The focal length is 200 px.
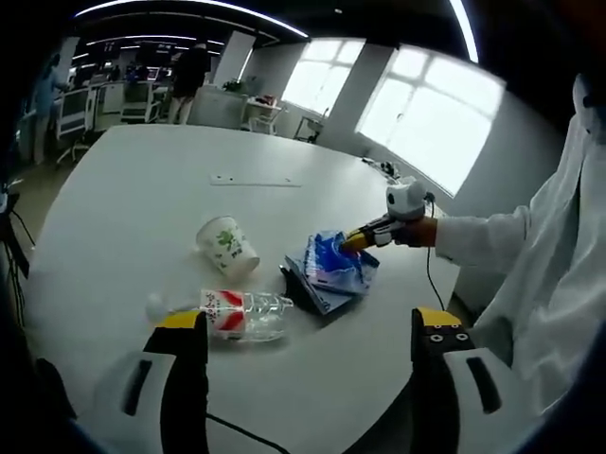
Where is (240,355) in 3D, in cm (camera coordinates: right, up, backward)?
(-8.2, -15.4, -18.9)

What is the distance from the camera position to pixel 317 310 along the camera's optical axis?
28.9cm

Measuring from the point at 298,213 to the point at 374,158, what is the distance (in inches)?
97.41

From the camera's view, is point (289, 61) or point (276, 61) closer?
point (289, 61)

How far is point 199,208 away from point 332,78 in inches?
149.33

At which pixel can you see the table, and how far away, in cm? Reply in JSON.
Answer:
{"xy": [143, 189], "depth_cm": 32.3}

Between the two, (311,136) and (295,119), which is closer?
(311,136)

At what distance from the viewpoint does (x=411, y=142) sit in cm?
219.3

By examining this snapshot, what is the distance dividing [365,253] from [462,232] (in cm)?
21.3

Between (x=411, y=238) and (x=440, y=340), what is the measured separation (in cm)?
34.0

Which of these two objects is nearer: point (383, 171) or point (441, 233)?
point (441, 233)

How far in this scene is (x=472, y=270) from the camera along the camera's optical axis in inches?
71.28

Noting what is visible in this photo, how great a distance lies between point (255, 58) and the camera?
4.226 metres

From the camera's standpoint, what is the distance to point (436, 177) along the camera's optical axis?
6.651 ft

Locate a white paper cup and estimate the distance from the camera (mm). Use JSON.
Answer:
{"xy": [227, 247], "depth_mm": 251}

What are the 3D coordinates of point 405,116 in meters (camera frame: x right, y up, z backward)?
(1.299, 1.458, -2.175)

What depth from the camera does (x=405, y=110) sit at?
2.155 metres

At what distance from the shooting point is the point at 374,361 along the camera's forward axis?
0.791 ft

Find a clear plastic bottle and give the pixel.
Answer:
(232,312)

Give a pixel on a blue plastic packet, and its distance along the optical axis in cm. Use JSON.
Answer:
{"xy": [336, 264], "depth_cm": 31.8}

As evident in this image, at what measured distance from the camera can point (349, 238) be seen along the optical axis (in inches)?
15.53
